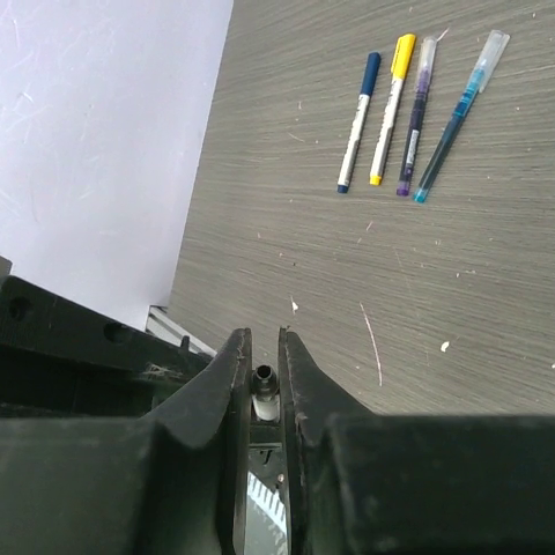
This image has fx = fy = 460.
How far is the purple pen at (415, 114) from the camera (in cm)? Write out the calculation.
True span ≈ 14.2 cm
Edges: (401, 196), (430, 37)
Apparent span = √((430 - 401)² + (196 - 37)²) = 162 px
Distance = focal length · true span / apparent span = 460 · 14.2 / 162 = 40.3 cm
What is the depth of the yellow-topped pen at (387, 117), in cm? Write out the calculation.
True span ≈ 14.1 cm
Edges: (371, 184), (408, 34)
Apparent span = √((408 - 371)² + (184 - 34)²) = 154 px
Distance = focal length · true span / apparent span = 460 · 14.1 / 154 = 42.1 cm
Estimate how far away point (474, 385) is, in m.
0.334
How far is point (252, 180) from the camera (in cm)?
61.3
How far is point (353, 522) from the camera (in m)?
0.032
